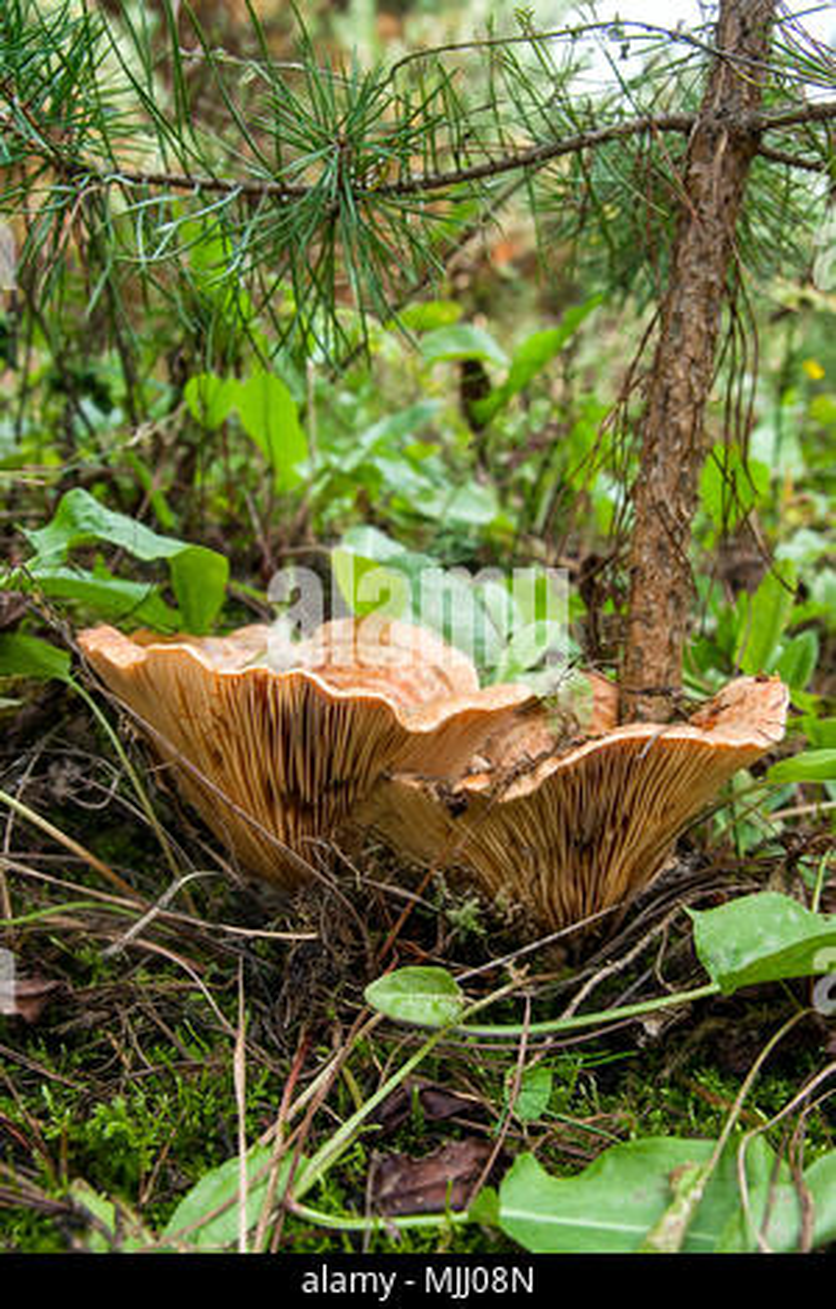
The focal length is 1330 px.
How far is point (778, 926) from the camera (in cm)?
29.1
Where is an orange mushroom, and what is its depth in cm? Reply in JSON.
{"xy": [296, 725], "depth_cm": 32.3}
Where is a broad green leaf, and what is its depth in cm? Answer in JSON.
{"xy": [620, 1198], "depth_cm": 26.2}
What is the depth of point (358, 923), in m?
0.332
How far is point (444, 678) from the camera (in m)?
0.361
